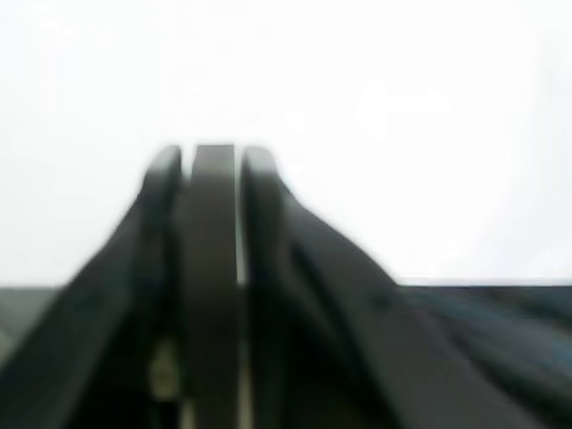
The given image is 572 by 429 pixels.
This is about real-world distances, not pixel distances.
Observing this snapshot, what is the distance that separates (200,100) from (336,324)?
0.140m

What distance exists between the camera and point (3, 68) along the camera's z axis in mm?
165

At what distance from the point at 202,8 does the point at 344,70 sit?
0.069 metres

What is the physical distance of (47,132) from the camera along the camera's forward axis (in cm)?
17.7

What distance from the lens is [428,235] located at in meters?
0.328

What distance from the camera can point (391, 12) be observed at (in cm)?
26.2

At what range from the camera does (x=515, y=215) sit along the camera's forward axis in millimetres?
380

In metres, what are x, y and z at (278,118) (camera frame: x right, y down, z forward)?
(-0.003, -0.031, 0.236)

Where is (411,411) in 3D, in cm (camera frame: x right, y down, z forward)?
(1.2, 1.9, 6.7)

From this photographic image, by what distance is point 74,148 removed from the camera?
7.26 inches

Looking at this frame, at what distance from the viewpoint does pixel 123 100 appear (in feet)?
0.627

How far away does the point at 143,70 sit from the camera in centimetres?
19.3

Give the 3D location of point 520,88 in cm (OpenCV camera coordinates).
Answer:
(10.8, -5.8, 34.5)

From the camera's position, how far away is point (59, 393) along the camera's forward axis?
0.220 feet
